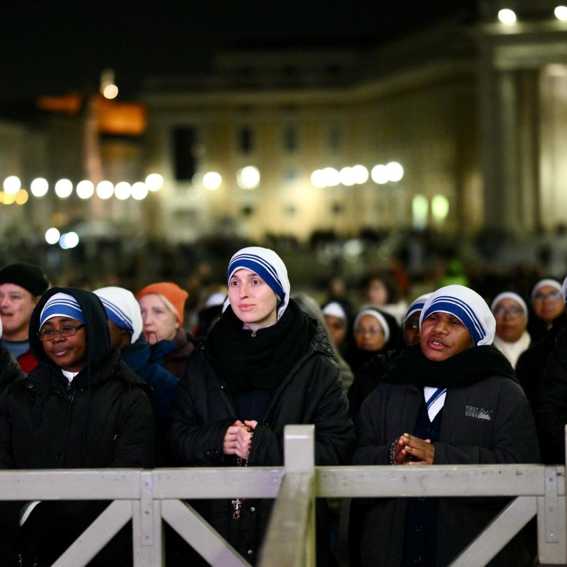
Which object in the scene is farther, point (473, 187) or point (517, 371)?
point (473, 187)

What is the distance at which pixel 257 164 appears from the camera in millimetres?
66562

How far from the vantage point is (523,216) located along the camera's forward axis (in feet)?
123

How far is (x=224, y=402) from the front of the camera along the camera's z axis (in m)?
4.25

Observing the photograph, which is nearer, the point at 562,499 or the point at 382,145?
the point at 562,499

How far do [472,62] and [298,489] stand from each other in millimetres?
48811

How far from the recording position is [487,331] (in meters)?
4.54

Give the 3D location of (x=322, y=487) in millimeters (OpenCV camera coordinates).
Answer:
(136, 711, 3701)

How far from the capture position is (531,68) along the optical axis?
37.0 m

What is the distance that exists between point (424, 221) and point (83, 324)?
2018 inches

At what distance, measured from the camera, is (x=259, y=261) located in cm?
438

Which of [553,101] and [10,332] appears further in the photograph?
[553,101]

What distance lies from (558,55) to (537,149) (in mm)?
3566

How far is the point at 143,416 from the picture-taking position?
14.0 ft

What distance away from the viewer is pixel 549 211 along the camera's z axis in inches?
1511

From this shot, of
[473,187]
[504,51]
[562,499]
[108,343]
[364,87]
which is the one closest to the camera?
[562,499]

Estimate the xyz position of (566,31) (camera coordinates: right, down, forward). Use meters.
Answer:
(9.54, -8.50, 35.88)

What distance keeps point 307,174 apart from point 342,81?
6002 millimetres

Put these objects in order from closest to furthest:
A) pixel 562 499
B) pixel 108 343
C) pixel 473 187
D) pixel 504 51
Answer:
pixel 562 499
pixel 108 343
pixel 504 51
pixel 473 187

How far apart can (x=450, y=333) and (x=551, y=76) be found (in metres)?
36.6

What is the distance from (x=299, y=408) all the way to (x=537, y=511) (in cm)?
101

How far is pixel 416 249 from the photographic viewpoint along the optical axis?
1195 inches

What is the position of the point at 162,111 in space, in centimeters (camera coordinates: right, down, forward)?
(-755, -1073, 6631)
